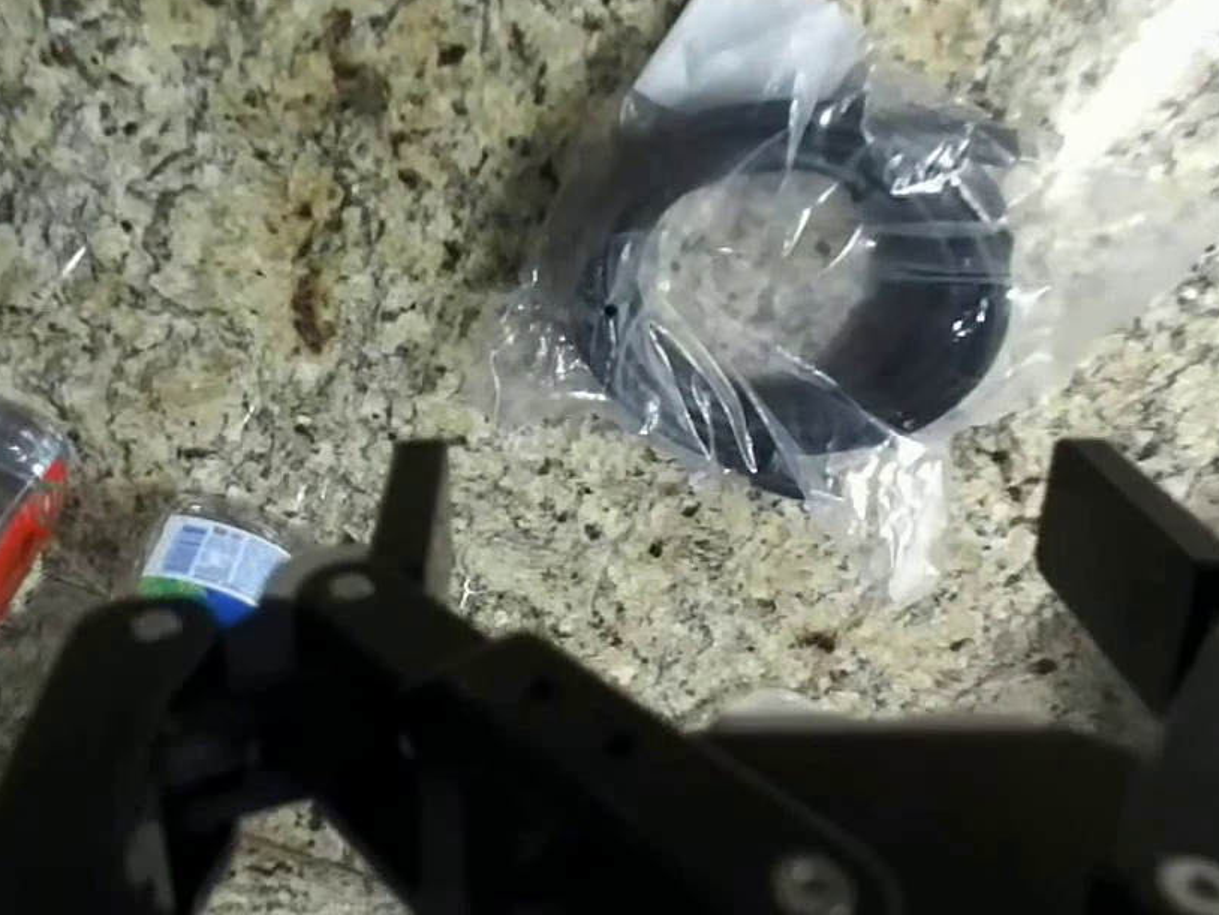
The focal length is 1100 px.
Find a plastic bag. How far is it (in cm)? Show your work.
Pixel: (824, 280)
Opposite edges: (568, 150), (1018, 403)
Span in the image = sqrt((1018 - 568)^2 + (403 - 150)^2) = 516 px
Real span ≈ 17.2 cm
Distance from the camera = focal length * real span / span in the image = 1100 * 17.2 / 516 = 36.7 cm
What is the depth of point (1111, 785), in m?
0.089
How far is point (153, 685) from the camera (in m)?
0.099
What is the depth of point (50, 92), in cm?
32.6
